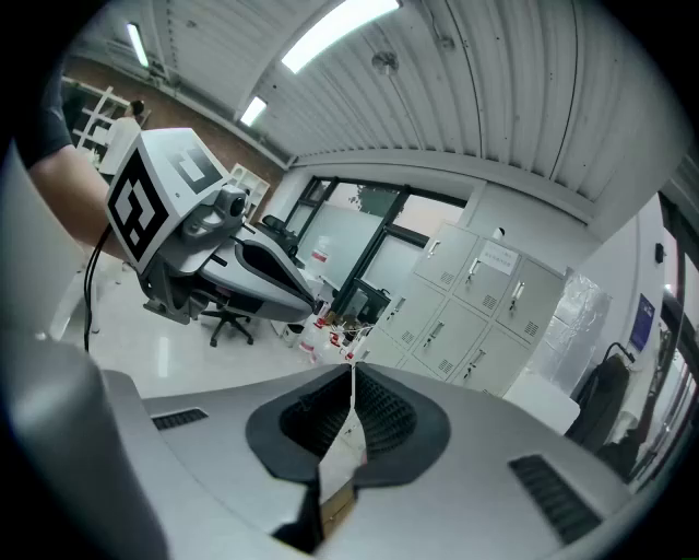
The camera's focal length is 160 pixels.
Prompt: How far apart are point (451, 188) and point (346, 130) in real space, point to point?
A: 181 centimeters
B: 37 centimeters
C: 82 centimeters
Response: A

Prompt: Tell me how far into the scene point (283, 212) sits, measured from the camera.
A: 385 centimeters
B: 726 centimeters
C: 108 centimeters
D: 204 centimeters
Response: A

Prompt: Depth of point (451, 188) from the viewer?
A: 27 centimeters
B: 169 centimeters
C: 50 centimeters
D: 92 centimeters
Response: B

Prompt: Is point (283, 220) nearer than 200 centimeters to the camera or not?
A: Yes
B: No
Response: B

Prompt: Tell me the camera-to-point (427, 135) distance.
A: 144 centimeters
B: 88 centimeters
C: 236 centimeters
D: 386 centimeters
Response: A

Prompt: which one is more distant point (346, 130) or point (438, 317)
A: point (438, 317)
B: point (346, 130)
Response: B

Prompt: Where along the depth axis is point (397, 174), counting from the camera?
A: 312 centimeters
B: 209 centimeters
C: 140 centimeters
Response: B

